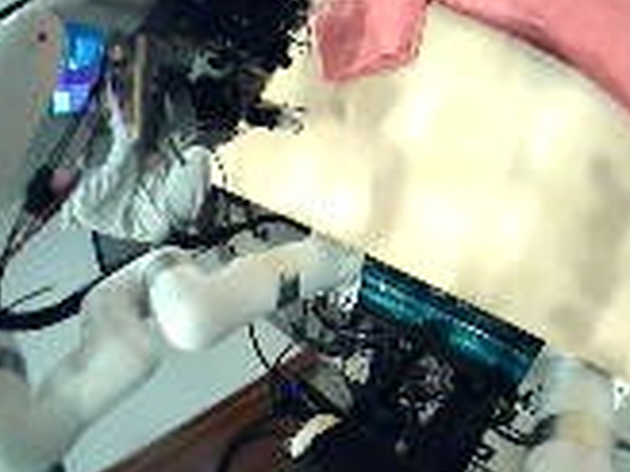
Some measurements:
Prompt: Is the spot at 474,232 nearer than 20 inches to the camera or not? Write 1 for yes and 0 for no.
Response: 1

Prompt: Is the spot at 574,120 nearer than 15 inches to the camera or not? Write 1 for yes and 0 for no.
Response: 1

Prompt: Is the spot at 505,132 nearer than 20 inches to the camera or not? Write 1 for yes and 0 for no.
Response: 1

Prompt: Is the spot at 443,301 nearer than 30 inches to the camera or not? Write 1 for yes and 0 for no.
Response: 1

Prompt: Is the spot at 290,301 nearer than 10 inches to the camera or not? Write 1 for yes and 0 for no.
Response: 0

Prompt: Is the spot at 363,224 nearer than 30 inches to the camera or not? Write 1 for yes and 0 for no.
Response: 1

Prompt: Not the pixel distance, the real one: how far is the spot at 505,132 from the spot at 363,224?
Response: about 9.3 inches

